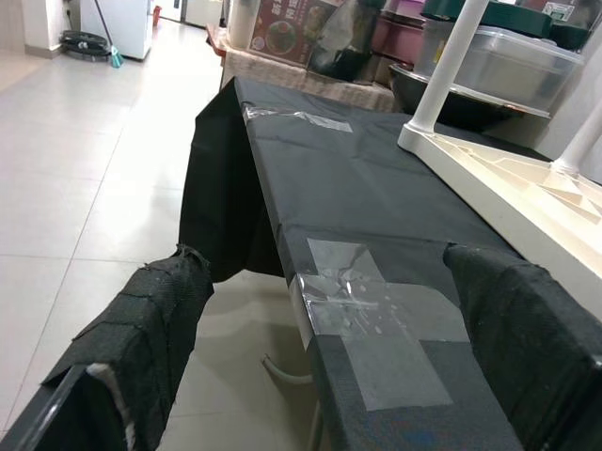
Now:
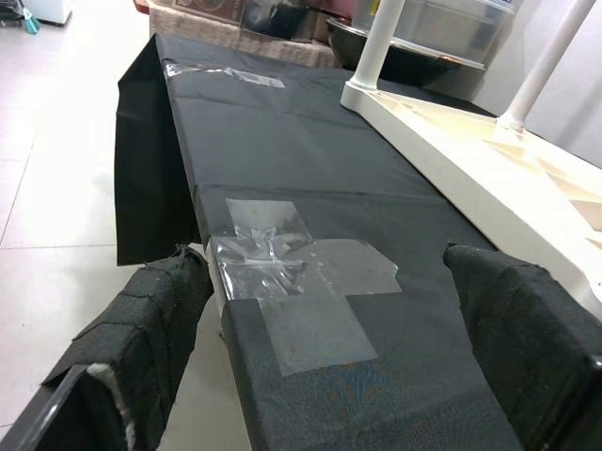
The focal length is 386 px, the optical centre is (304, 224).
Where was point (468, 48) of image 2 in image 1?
[534, 97]
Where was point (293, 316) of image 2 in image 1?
[372, 355]
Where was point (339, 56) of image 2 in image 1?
[399, 100]
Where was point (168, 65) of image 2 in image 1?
[247, 108]
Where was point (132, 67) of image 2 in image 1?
[210, 105]
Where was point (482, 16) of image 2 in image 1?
[549, 66]
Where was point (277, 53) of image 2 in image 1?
[338, 93]
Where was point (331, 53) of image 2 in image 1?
[391, 95]
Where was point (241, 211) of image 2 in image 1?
[321, 251]
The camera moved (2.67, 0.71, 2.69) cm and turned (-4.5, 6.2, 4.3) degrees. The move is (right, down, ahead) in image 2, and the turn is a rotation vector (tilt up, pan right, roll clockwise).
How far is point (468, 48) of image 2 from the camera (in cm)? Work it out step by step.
Match in image 1: (534, 97)
Lens distortion: small
With the camera's turn undone = (534, 97) rotated by (4.5, -6.2, -4.3) degrees = (476, 55)
Shift in x = 476 - 468 = 8 px, too small to triangulate
Estimated depth ~ 95.7 cm
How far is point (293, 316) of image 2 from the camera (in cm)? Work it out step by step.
Match in image 1: (372, 355)
Lens distortion: small
With the camera's turn undone = (372, 355) rotated by (4.5, -6.2, -4.3) degrees = (337, 317)
Shift in x = 337 - 293 = 44 px
Pixels from centre = 337 - 304 = 33 px
Depth = (focal length * move right - pixels from centre * move ahead) / shift = (386 * 2.67 - 33 * 2.69) / 44 = (1030.62 - 88.77) / 44 = 941.85 / 44 = 21.4 cm
